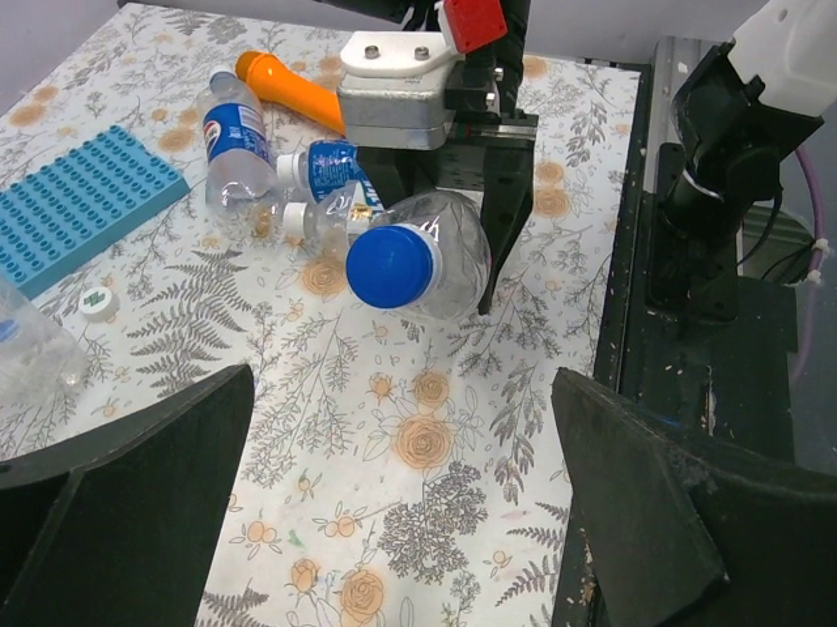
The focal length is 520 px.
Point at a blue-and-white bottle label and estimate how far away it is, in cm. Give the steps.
Position in the image: (233, 124)
Edge pixels: (204, 132), (264, 133)
Size in pixels = √((264 - 204)² + (133 - 132)²) = 60 px
True size ≈ 5.5 cm
Distance from the camera = focal length × true size / size in pixels = 520 × 5.5 / 60 = 47.7 cm
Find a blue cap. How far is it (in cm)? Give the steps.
Position in the image: (390, 260)
Edge pixels: (347, 267), (432, 267)
Size in pixels = 432 - 347 = 85 px
True size ≈ 3.1 cm
Distance from the camera = focal length × true size / size in pixels = 520 × 3.1 / 85 = 19.0 cm
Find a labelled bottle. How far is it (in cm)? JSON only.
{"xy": [42, 358], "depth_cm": 40.6}
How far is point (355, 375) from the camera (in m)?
0.40
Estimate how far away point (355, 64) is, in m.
0.19
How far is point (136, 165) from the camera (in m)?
0.51
